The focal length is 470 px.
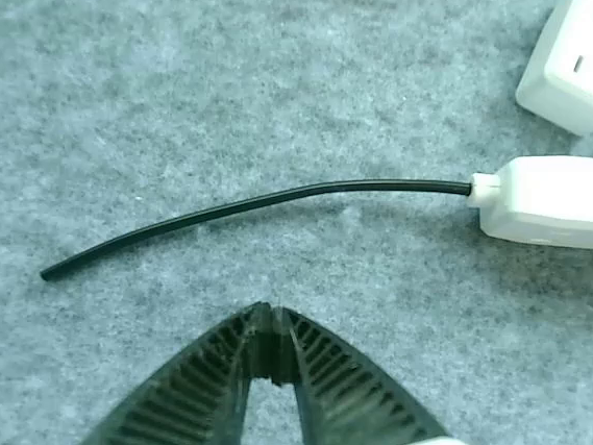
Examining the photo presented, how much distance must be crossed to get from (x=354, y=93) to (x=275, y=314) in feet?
0.263

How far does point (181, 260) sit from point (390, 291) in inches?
2.59

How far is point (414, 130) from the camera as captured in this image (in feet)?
0.517

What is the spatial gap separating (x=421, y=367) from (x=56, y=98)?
14.3 centimetres

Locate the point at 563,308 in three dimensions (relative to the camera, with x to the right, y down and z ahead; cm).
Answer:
(8.5, 2.8, 14.9)

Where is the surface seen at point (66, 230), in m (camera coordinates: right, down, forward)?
(-0.070, 0.003, 0.146)

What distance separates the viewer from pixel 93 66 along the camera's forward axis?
155 mm

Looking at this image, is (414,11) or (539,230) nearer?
(539,230)

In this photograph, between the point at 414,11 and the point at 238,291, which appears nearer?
the point at 238,291

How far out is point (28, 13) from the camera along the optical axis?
0.157 m

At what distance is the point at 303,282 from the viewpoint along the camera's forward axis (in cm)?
14.7

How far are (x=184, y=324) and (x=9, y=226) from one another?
6.1 cm

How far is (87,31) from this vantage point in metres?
0.157

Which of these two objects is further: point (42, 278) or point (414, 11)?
point (414, 11)

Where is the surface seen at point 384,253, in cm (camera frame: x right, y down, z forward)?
(2.8, 1.0, 14.9)

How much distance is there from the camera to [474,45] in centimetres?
16.5

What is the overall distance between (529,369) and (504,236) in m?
0.042

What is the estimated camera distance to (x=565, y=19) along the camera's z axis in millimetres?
149

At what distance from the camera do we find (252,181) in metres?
0.151

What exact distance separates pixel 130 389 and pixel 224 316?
0.111ft

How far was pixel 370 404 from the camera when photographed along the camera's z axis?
0.284 feet
